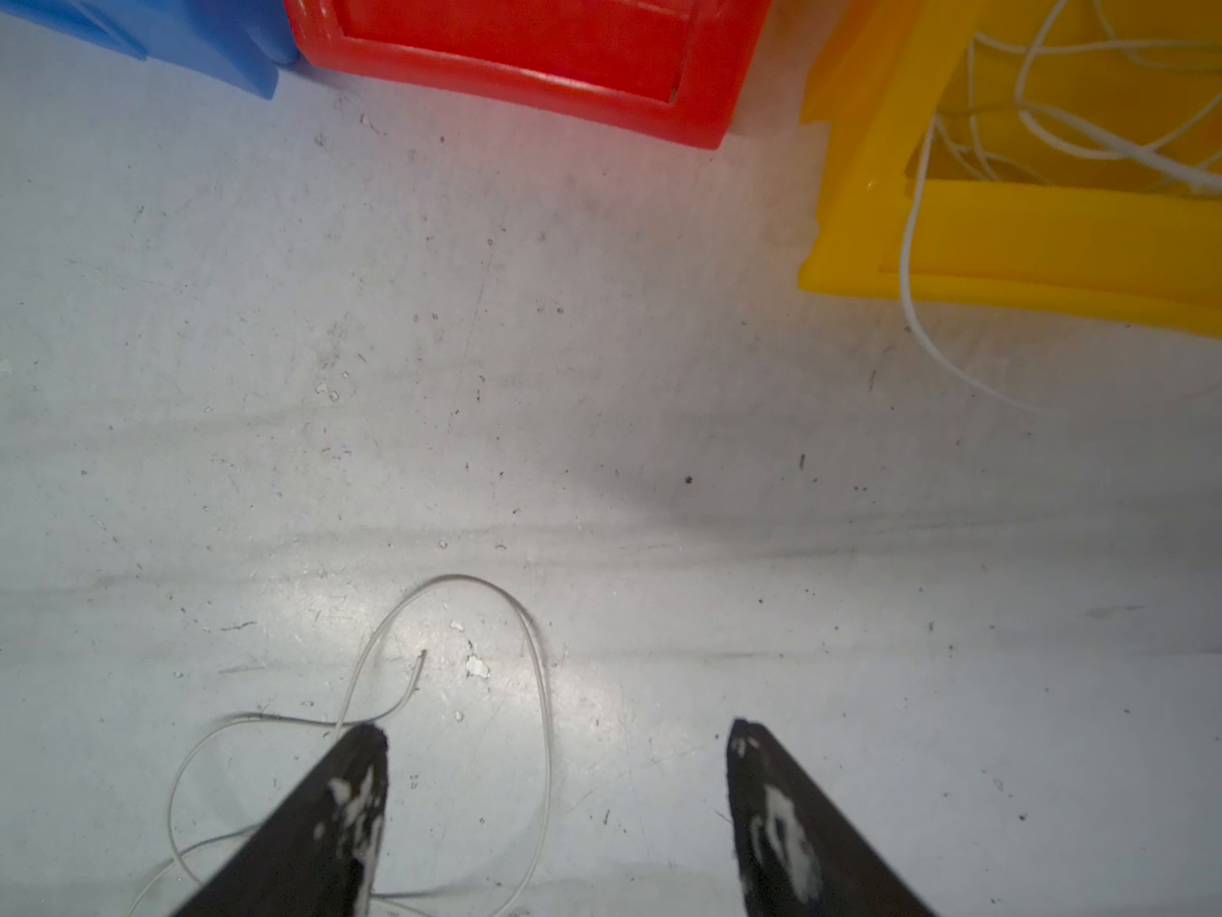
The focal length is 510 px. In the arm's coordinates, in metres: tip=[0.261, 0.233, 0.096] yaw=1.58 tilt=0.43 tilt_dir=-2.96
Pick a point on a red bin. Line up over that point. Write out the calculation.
Red bin: at (641, 65)
Where the gripper would land: (577, 607)
Offset right in the picture ≈ 0.016 m
Offset up in the picture ≈ 0.143 m
Picture right, in the arm's axes = (cos(yaw), sin(yaw)) = (cos(1.58), sin(1.58)) = (-0.009, 1.000)
Picture up, in the arm's axes = (-sin(yaw), cos(yaw)) = (-1.000, -0.009)
Move = offset right · picture right + offset up · picture up = 0.016 · (-0.009, 1.000) + 0.143 · (-1.000, -0.009) = (-0.143, 0.015) m
Target = tip + move = (0.261, 0.233) + (-0.143, 0.015) = (0.118, 0.248) m
Distance to move = √((-0.143)² + 0.015²) = 0.144 m
Lined up before moving (within 0.02 m)? 0.144 ≥ 0.02, so no
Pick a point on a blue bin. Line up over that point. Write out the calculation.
Blue bin: at (228, 40)
Where the gripper would land: (577, 607)
Offset right in the picture ≈ -0.090 m
Offset up in the picture ≈ 0.150 m
Picture right, in the arm's axes = (cos(yaw), sin(yaw)) = (cos(1.58), sin(1.58)) = (-0.009, 1.000)
Picture up, in the arm's axes = (-sin(yaw), cos(yaw)) = (-1.000, -0.009)
Move = offset right · picture right + offset up · picture up = -0.090 · (-0.009, 1.000) + 0.150 · (-1.000, -0.009) = (-0.149, -0.091) m
Target = tip + move = (0.261, 0.233) + (-0.149, -0.091) = (0.112, 0.142) m
Distance to move = √((-0.149)² + (-0.091)²) = 0.175 m
Lined up before moving (within 0.02 m)? 0.175 ≥ 0.02, so no
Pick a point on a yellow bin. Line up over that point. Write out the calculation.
Yellow bin: at (1084, 246)
Where the gripper would land: (577, 607)
Offset right in the picture ≈ 0.124 m
Offset up in the picture ≈ 0.100 m
Picture right, in the arm's axes = (cos(yaw), sin(yaw)) = (cos(1.58), sin(1.58)) = (-0.009, 1.000)
Picture up, in the arm's axes = (-sin(yaw), cos(yaw)) = (-1.000, -0.009)
Move = offset right · picture right + offset up · picture up = 0.124 · (-0.009, 1.000) + 0.100 · (-1.000, -0.009) = (-0.101, 0.123) m
Target = tip + move = (0.261, 0.233) + (-0.101, 0.123) = (0.160, 0.356) m
Distance to move = √((-0.101)² + 0.123²) = 0.159 m
Lined up before moving (within 0.02 m)? 0.159 ≥ 0.02, so no
